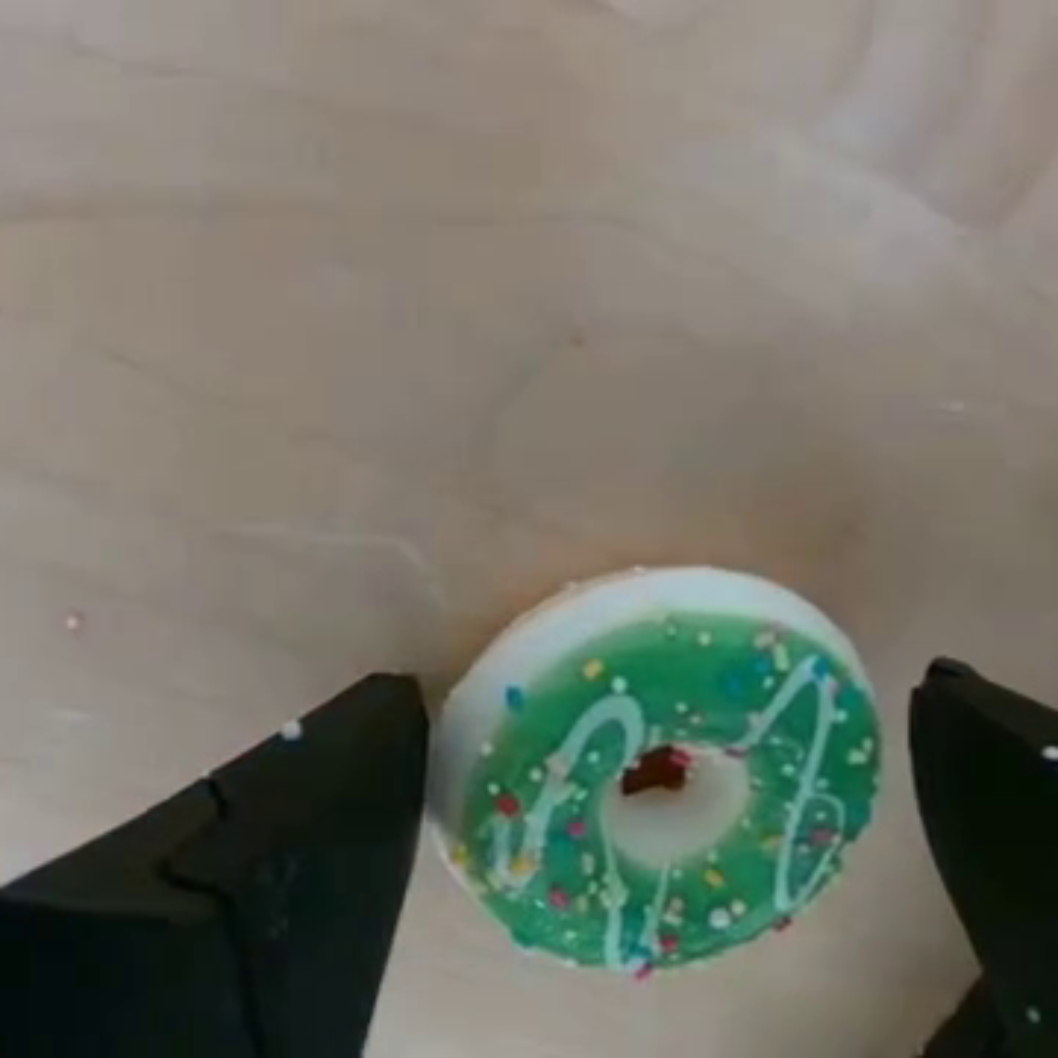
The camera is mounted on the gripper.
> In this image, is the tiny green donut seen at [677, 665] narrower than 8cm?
yes
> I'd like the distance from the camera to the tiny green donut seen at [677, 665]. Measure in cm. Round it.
around 9cm
